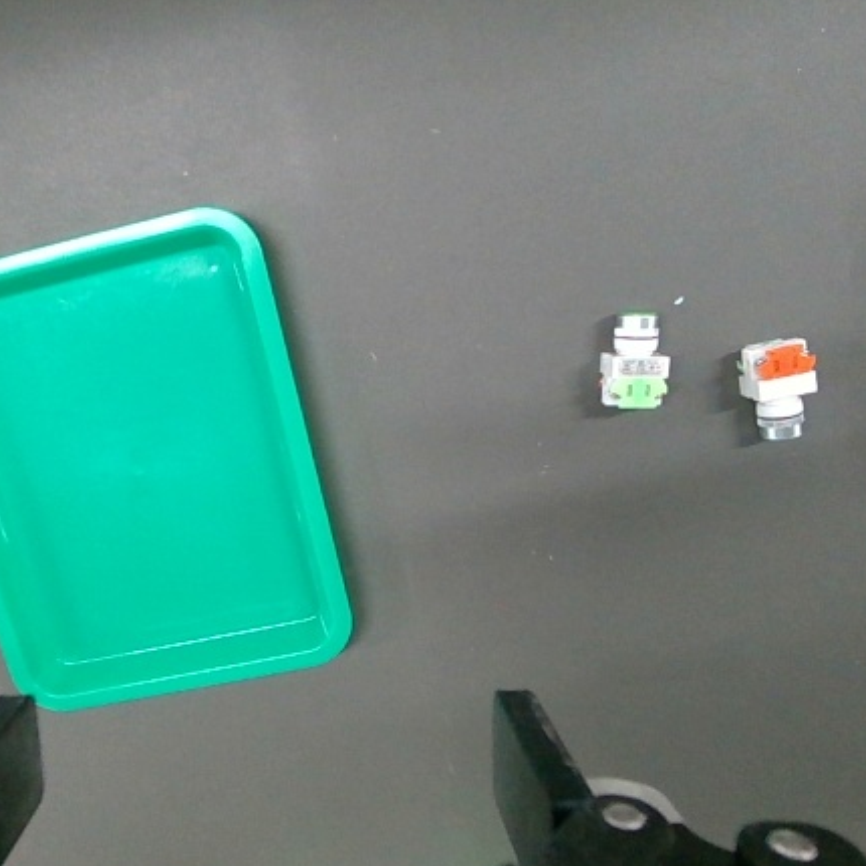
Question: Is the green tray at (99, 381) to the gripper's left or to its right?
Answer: Hmm, left.

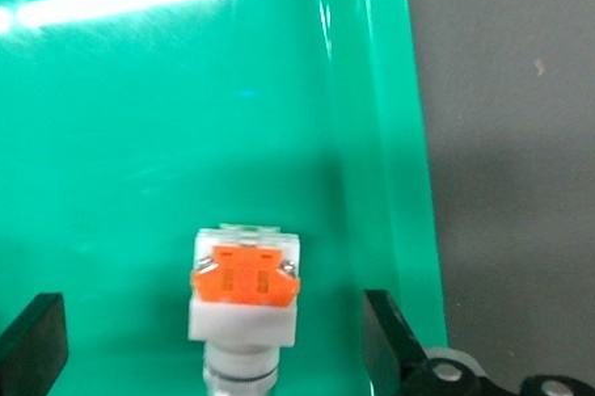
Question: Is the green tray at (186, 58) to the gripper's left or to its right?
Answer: Hmm, left.

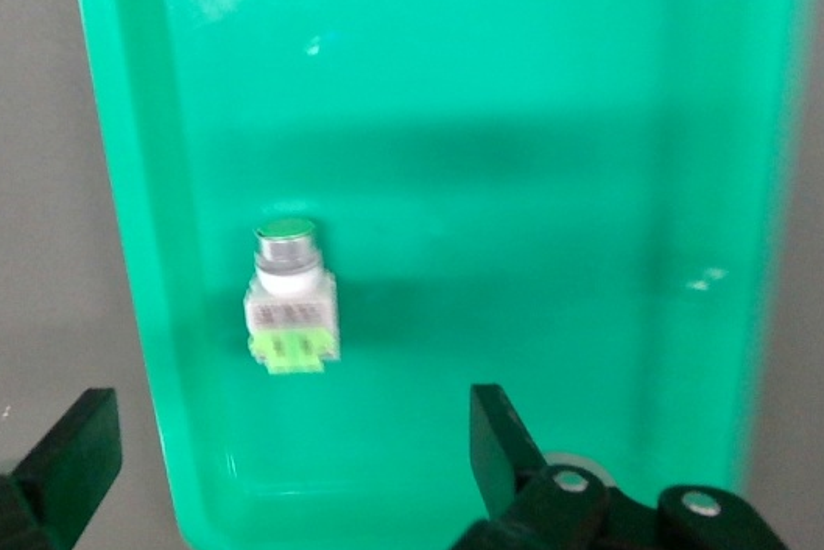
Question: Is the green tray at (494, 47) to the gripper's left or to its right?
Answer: Hmm, right.

